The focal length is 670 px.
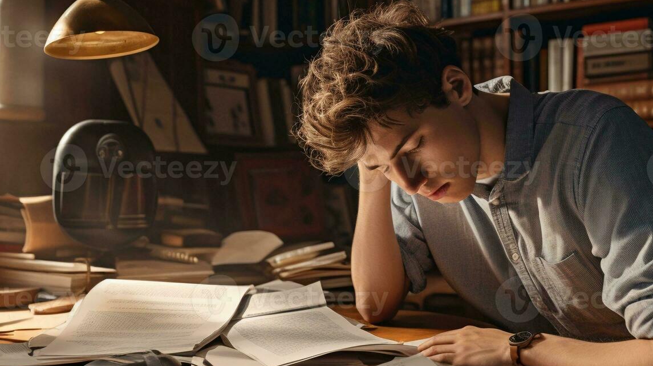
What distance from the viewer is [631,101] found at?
7.16 feet

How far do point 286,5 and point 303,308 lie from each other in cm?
193

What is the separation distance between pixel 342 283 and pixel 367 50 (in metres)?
0.61

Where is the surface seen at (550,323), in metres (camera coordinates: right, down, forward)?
(0.44, 0.27, 1.31)

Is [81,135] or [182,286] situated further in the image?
[81,135]

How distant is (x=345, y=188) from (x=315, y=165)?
1.29 metres

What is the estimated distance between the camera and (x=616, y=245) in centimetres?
92

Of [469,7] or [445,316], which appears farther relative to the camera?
[469,7]

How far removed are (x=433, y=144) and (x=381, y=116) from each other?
104mm

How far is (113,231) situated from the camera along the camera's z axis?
5.08 feet

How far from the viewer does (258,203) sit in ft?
7.99

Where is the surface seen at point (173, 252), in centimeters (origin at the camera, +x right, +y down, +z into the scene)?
(-38, 17, 167)

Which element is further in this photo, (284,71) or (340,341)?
(284,71)

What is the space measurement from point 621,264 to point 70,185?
1146 mm

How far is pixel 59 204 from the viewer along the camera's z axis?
1502 mm

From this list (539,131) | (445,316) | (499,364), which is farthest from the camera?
(445,316)

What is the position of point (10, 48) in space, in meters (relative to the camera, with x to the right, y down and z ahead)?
(-0.89, -0.38, 1.90)

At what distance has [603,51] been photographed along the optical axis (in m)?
2.23

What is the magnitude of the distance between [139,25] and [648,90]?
1.62 m

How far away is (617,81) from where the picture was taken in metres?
2.21

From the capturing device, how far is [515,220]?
3.86 ft

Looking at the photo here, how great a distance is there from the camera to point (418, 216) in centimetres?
147

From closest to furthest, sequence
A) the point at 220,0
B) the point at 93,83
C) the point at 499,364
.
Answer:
the point at 499,364 → the point at 93,83 → the point at 220,0
